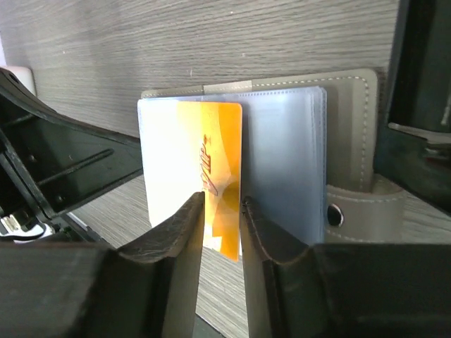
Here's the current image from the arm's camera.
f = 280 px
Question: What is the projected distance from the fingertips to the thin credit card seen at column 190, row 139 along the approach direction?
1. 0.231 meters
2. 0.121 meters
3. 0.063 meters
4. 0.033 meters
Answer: 4. 0.033 meters

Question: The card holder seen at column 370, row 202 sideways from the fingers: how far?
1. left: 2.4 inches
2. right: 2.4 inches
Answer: 2. right: 2.4 inches

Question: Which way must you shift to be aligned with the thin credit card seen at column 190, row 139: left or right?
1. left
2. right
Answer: 1. left

